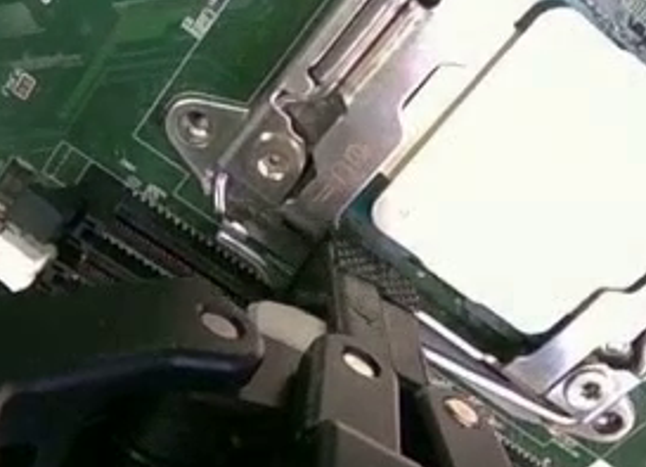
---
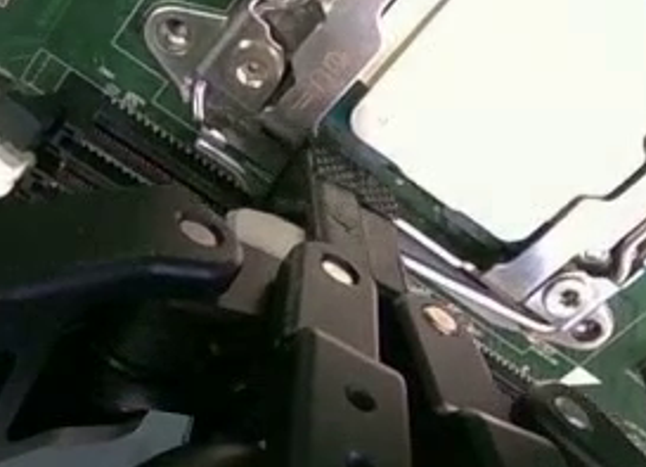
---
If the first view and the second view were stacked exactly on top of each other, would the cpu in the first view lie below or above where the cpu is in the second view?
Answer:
Below.
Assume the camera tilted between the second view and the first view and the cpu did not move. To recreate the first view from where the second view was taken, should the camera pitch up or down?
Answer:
Up.
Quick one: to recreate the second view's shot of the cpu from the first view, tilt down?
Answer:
Yes.
